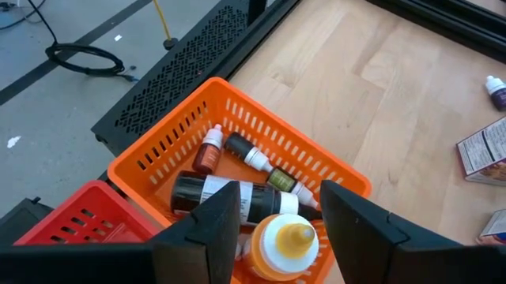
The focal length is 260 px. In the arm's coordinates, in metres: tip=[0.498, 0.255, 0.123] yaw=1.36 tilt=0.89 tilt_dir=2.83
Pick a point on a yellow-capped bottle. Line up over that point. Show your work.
Yellow-capped bottle: at (286, 241)
Spot straight below the gripper: (266, 211)
Gap right in the picture ≈ 0.006 m
Gap up in the picture ≈ -0.018 m
Picture right, in the arm's axes = (cos(yaw), sin(yaw)) = (cos(1.36), sin(1.36)) = (0.209, 0.978)
Picture up, in the arm's axes = (-sin(yaw), cos(yaw)) = (-0.978, 0.209)
Move = gap right × picture right + gap up × picture up = 0.006 × (0.209, 0.978) + (-0.018) × (-0.978, 0.209) = (0.019, 0.002) m
New position = tip + move = (0.498, 0.255) + (0.019, 0.002) = (0.517, 0.257) m
Distance to move = √(0.019² + 0.002²) = 0.019 m
Already lined up (within 0.02 m)? 0.019 < 0.02, so yes
